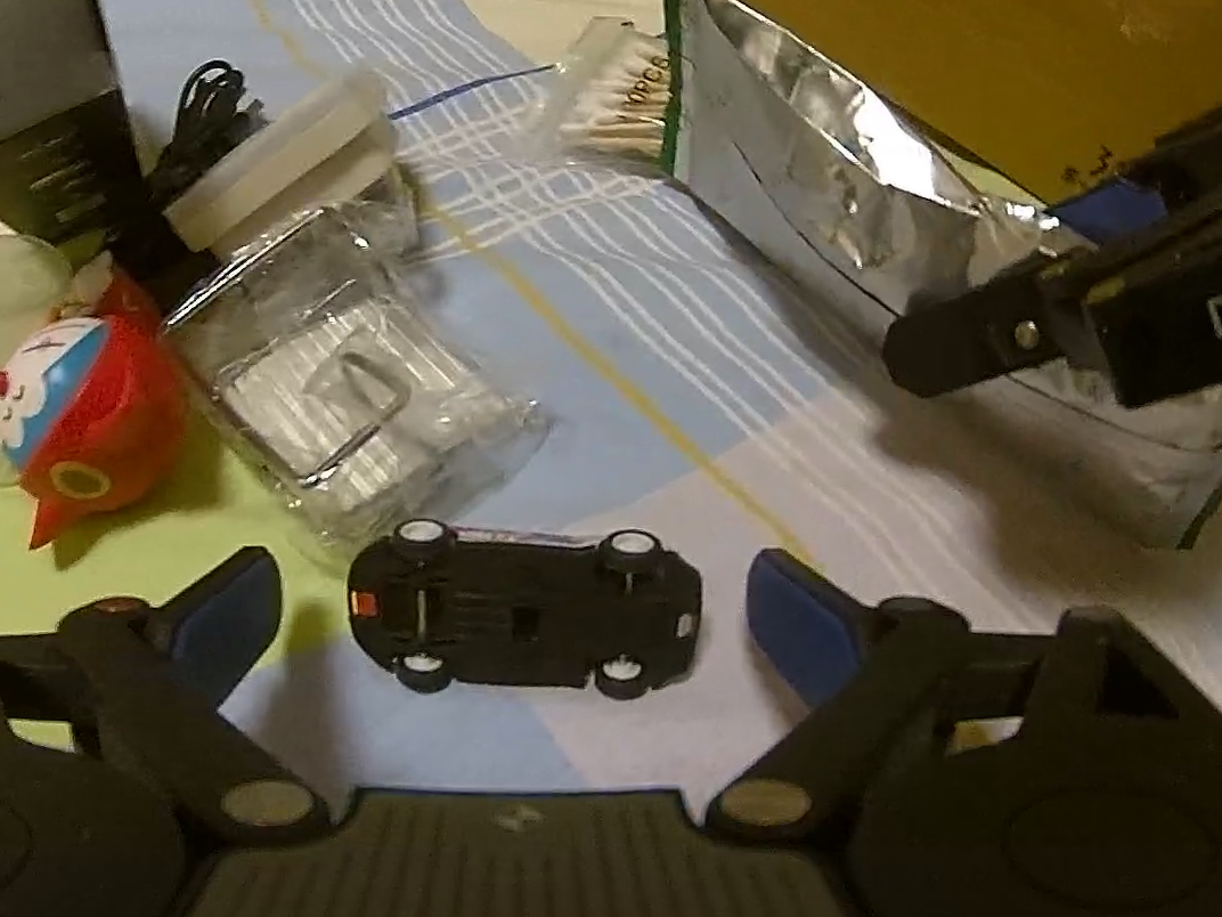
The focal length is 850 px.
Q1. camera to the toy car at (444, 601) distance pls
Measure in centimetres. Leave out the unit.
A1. 15.3

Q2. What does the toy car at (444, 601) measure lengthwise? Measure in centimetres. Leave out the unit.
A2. 6.6

